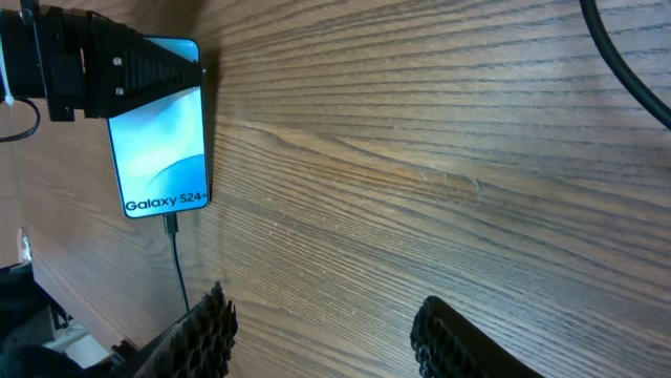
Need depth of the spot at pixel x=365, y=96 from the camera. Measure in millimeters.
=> 231 millimeters.
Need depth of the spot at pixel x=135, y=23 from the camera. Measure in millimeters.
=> 368 millimeters.
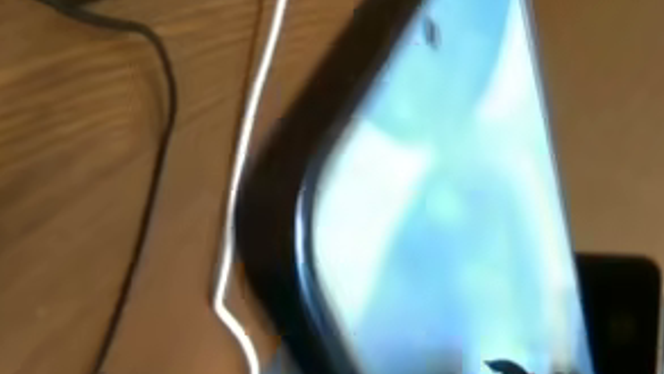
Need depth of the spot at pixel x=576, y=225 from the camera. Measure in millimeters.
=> 915 millimeters.
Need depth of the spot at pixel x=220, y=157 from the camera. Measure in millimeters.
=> 531 millimeters.
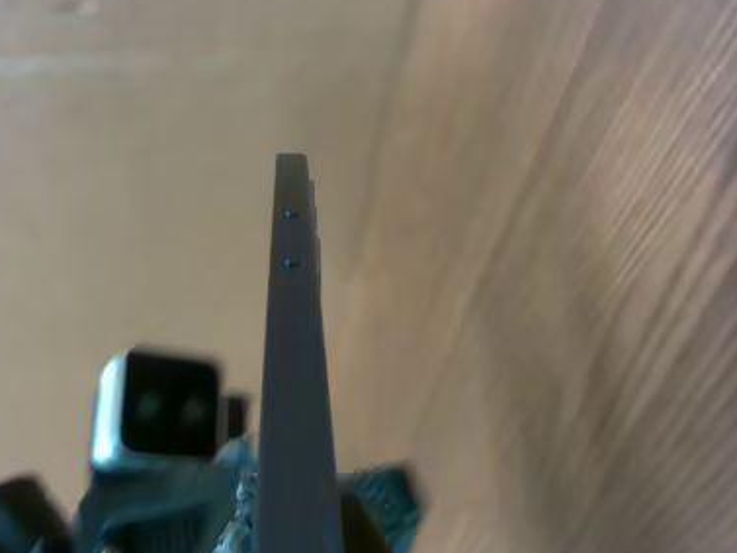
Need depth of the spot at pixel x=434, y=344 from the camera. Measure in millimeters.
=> 519 millimeters.
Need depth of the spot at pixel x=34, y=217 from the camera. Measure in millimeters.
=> 455 millimeters.
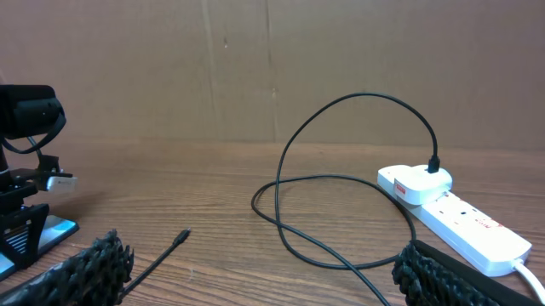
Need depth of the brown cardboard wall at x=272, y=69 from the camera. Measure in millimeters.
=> 596 millimeters.
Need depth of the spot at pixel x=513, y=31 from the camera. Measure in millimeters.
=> 468 millimeters.
